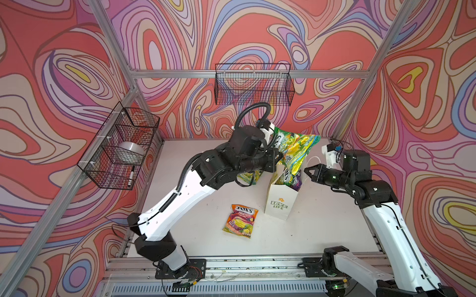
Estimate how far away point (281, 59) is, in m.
0.903
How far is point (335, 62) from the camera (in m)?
0.915
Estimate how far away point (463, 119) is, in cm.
54.3
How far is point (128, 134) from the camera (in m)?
0.789
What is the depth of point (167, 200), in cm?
39.1
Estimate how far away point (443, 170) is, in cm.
59.6
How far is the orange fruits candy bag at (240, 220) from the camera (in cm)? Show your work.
Endpoints: (228, 216), (253, 223)
Real span: about 12.6 cm
Apparent span = sqrt((253 - 228)^2 + (223 - 216)^2) = 26 px
Focal length: about 180 px
Distance from the camera = focal length * real span / apparent span = 180 * 12.6 / 26 = 87.2 cm
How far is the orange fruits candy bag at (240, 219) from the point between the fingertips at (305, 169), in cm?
37.7
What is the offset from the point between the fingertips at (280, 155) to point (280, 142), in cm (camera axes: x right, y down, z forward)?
-0.3, -4.0, -2.0
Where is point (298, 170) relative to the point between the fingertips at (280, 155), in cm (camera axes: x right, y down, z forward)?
3.6, 4.6, -6.8
